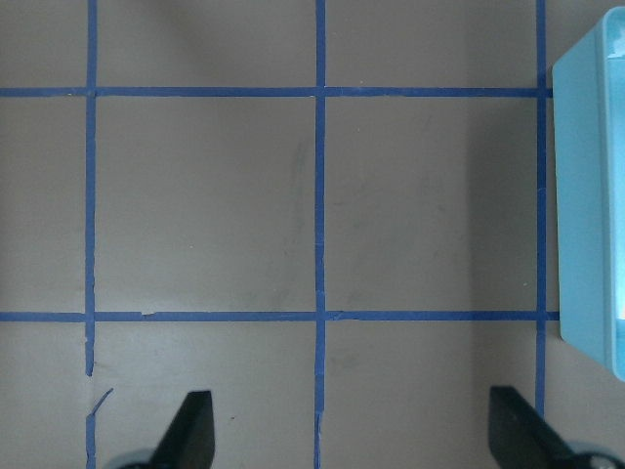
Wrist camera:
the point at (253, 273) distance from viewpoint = 488 millimeters
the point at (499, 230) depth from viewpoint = 489 millimeters
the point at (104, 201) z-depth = 484 millimeters
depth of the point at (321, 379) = 491 millimeters
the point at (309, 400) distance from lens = 491 millimeters
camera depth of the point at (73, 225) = 484 millimeters
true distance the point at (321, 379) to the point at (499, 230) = 250 millimeters
